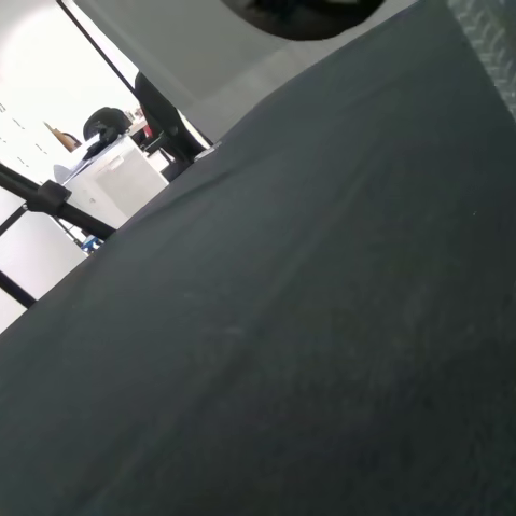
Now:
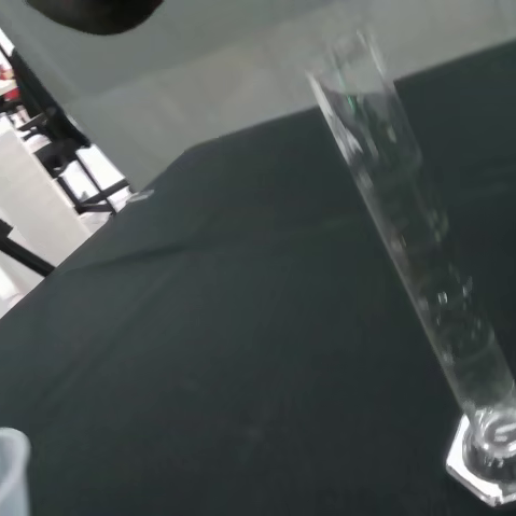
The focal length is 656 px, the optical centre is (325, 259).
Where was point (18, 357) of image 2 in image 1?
[55, 314]
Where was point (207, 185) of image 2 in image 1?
[270, 117]
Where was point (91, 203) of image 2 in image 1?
hidden
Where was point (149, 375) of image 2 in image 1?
[156, 299]
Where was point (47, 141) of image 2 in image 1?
[171, 158]
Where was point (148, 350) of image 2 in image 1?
[164, 275]
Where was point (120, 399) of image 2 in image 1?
[120, 329]
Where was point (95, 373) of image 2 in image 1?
[109, 310]
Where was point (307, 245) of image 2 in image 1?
[358, 123]
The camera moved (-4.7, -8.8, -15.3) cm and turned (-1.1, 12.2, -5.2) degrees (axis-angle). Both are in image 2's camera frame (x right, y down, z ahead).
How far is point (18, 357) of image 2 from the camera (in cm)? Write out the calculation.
Same point in image 1: (55, 314)
Lens distortion: small
Corrected for the turn = (55, 314) rotated by (1.1, -12.2, 5.2) degrees = (-130, 273)
Shift in x = -130 - 18 = -148 px
Pixels from centre = -130 - 325 = -455 px
Depth = (focal length * move right - pixels from centre * move ahead) / shift = (656 * (-4.7) - (-455) * (-15.3)) / (-148) = (-3083.2 - 6961.5) / (-148) = -10044.7 / (-148) = 67.9 cm
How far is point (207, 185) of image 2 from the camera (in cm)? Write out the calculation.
Same point in image 1: (270, 117)
Lens distortion: small
Corrected for the turn = (270, 117) rotated by (1.1, -12.2, 5.2) degrees = (139, 87)
Shift in y = 87 - 185 = -98 px
Pixels from centre = 87 - 259 = -172 px
Depth = (focal length * move down - pixels from centre * move ahead) / shift = (656 * (-8.8) - (-172) * (-15.3)) / (-98) = (-5772.8 - 2631.6) / (-98) = -8404.4 / (-98) = 85.8 cm
